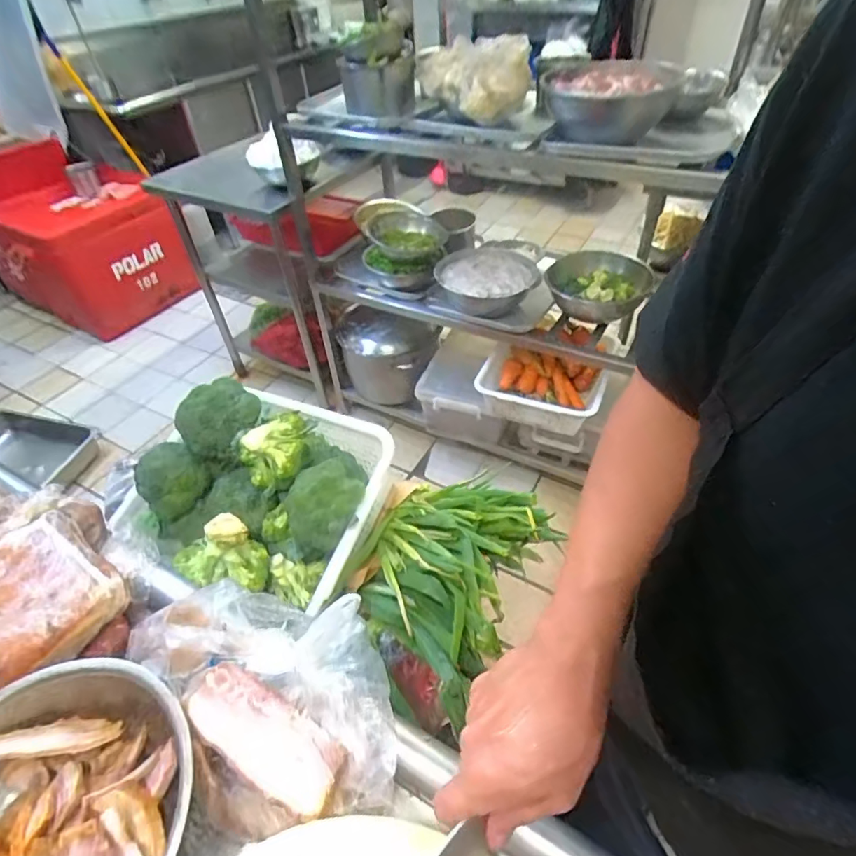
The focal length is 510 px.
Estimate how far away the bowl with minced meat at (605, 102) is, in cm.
106.0
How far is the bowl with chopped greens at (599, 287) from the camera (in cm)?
138.1
